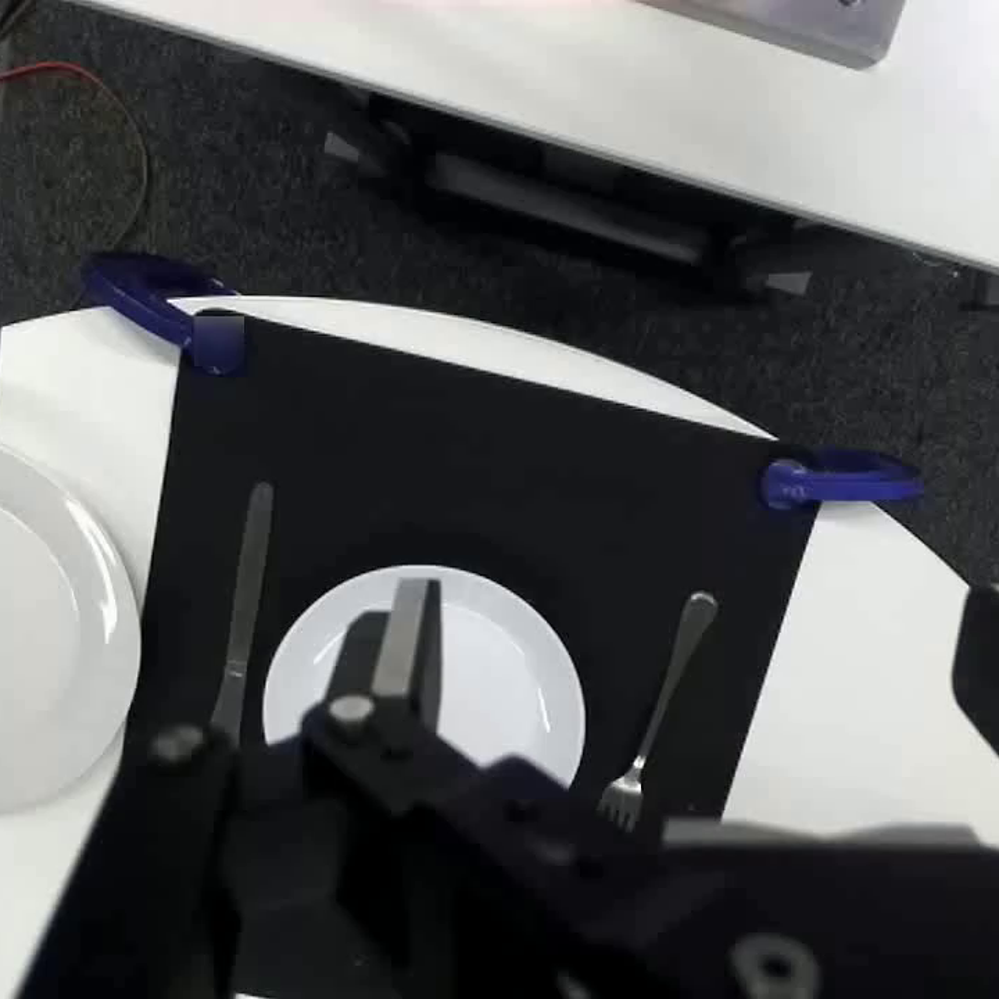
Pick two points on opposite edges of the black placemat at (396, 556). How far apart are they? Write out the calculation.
Actual size ≈ 37.2 cm
Endpoints: (158, 518), (781, 619)
Size in pixels = √((781 − 158)² + (619 − 518)²) = 631 px
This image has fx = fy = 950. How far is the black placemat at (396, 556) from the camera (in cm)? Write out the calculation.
Distance = focal length × actual size / size in pixels = 950 × 37.2 / 631 = 56.0 cm
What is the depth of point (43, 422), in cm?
55.4
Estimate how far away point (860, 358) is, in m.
1.267
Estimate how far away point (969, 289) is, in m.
0.563
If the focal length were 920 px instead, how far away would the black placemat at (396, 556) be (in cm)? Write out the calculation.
Distance = focal length × actual size / size in pixels = 920 × 37.2 / 631 = 54.2 cm
